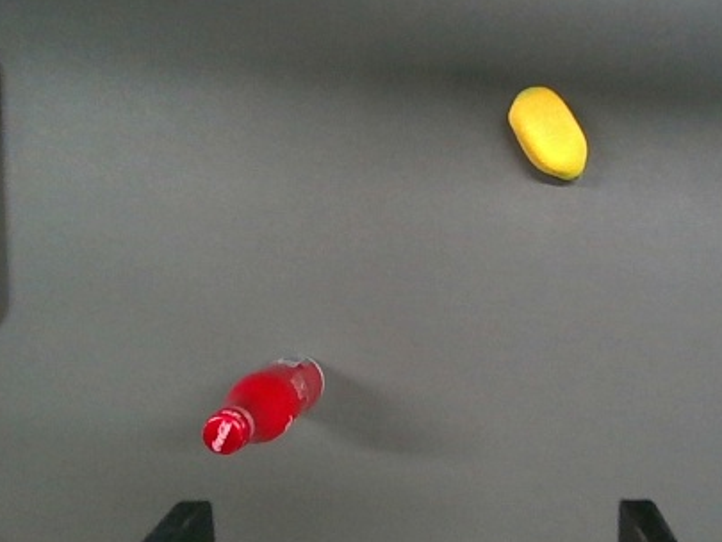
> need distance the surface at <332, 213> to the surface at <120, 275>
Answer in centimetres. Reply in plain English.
Straight-line distance, the surface at <332, 213> to the surface at <120, 275>: 20.0 cm.
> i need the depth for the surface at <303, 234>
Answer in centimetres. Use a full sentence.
The camera depth at the surface at <303, 234> is 64.5 cm.
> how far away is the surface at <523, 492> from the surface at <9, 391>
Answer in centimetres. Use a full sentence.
Going straight from the surface at <9, 391> to the surface at <523, 492> covers 47.8 cm.
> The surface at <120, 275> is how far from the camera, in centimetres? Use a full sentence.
Seen from the camera, the surface at <120, 275> lies at a depth of 67.4 cm.
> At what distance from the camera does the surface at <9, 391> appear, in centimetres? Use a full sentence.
Seen from the camera, the surface at <9, 391> lies at a depth of 69.9 cm.
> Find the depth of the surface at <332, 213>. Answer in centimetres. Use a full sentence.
The image puts the surface at <332, 213> at a depth of 64.0 cm.
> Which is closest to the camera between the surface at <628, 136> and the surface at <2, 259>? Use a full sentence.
Of the two, the surface at <628, 136> and the surface at <2, 259>, the one nearest the camera is the surface at <628, 136>.
